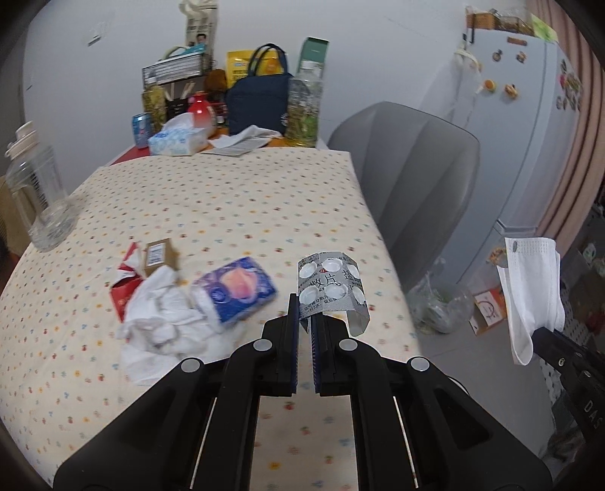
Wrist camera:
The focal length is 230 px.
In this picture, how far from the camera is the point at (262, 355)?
0.072 m
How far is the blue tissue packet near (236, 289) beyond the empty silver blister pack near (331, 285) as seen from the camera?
0.085 m
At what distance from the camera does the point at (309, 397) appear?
0.155 m
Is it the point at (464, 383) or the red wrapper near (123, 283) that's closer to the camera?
the red wrapper near (123, 283)
